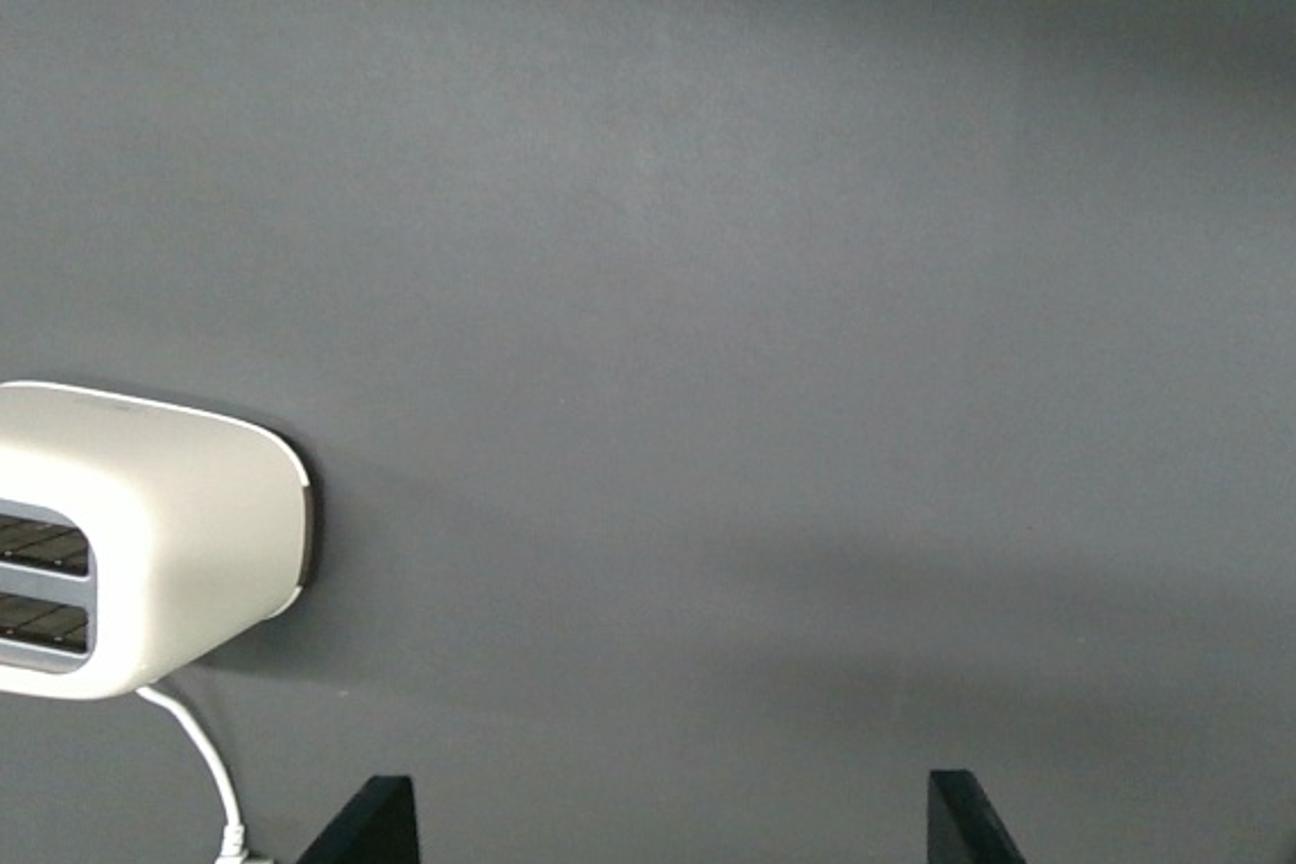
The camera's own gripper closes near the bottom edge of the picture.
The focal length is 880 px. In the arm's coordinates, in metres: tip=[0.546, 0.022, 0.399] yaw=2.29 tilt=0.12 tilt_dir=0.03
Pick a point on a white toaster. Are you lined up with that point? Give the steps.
White toaster: at (136, 537)
Where the gripper would land: (761, 482)
Offset right in the picture: about -0.301 m
Offset up in the picture: about 0.002 m
Picture right, in the arm's axes = (cos(yaw), sin(yaw)) = (cos(2.29), sin(2.29)) = (-0.659, 0.752)
Picture up, in the arm's axes = (-sin(yaw), cos(yaw)) = (-0.752, -0.659)
Move = offset right * picture right + offset up * picture up = -0.301 * (-0.659, 0.752) + 0.002 * (-0.752, -0.659) = (0.197, -0.228) m
New position = tip + move = (0.546, 0.022) + (0.197, -0.228) = (0.743, -0.206) m
Distance to move = sqrt(0.197^2 + (-0.228)^2) = 0.301 m
Lined up (within 0.02 m)? 0.301 >= 0.02, so no
